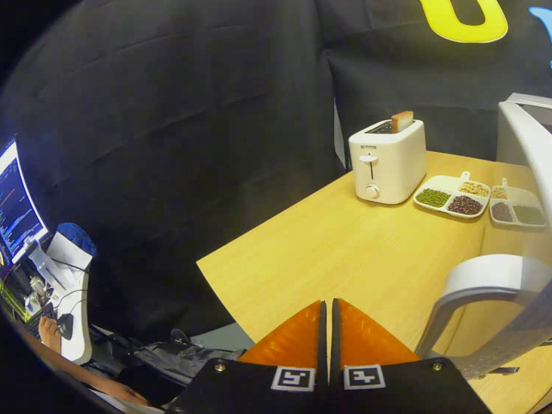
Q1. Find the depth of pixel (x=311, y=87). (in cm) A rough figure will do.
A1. 82 cm

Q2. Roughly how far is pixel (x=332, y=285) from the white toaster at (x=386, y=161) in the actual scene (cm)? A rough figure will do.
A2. 28 cm

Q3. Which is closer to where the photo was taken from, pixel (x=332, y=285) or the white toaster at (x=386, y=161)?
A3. pixel (x=332, y=285)

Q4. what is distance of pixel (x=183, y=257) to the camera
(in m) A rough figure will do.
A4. 0.83 m

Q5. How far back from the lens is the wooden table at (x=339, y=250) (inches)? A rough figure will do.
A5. 16 in

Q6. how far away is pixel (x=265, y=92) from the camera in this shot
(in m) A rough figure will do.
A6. 0.76 m

